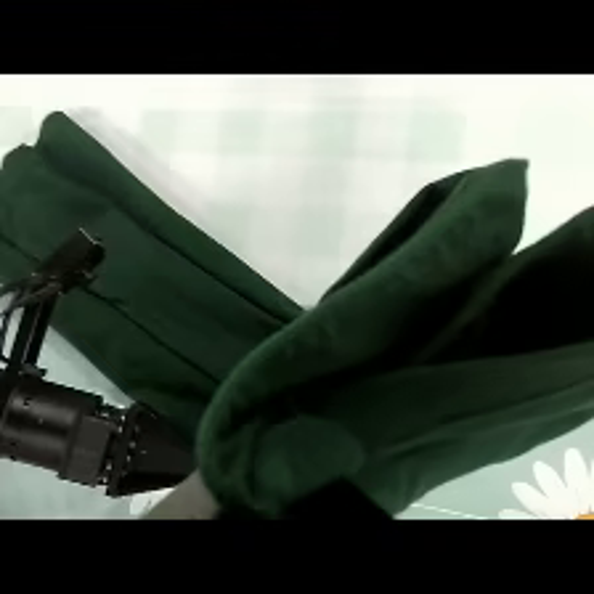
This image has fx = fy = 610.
Input: Range to the point at x=343, y=258 in centimeters? Digits only.
Output: 47.2
Input: Tell me the distance from the camera to the point at x=189, y=128. Measure in centimeters. Digits only.
Output: 53.1
Input: How far does the point at x=343, y=200 lie from the point of view of this shot in centimeters? Digits only.
Output: 47.9
Input: i need the depth for the point at x=152, y=208
Measure in centimeters. Digits only.
Output: 52.2
Input: Could you check if the point at x=120, y=351 is closer to the camera than 80 centimetres?
Output: yes
